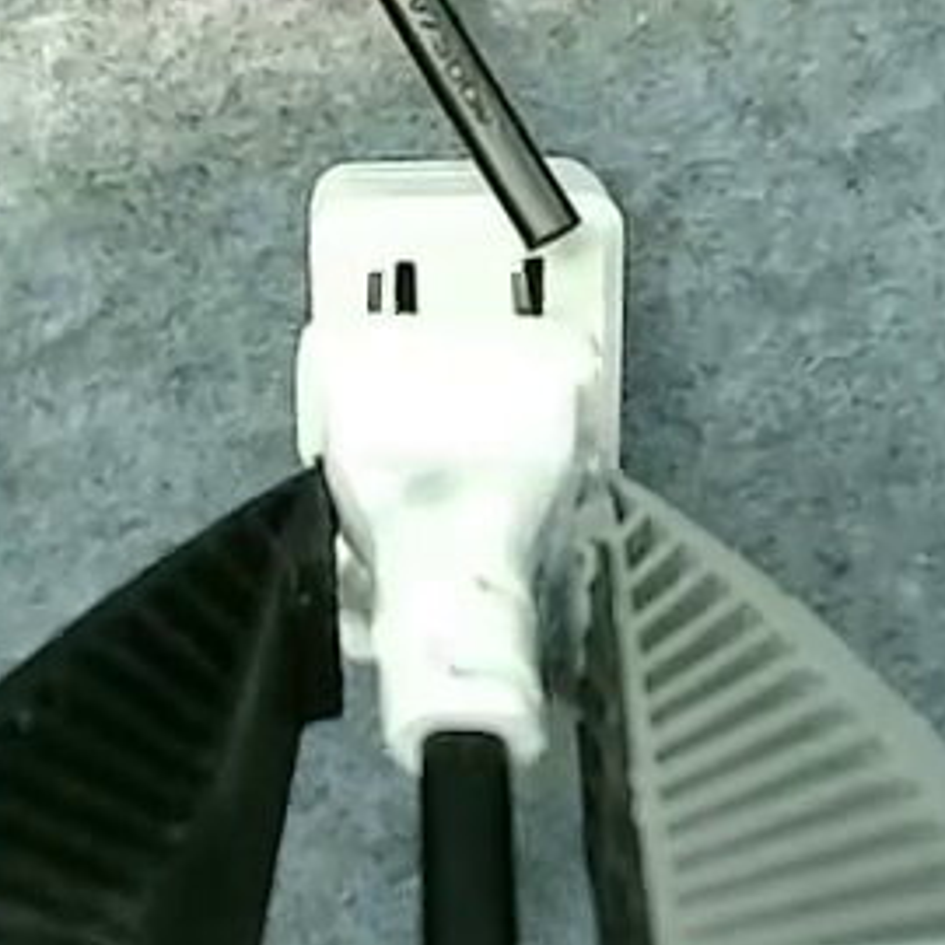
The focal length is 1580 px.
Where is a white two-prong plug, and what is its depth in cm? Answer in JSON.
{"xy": [460, 355], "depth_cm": 13.5}
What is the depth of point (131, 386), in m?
0.171
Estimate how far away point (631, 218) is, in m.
0.170
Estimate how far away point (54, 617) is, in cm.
17.8
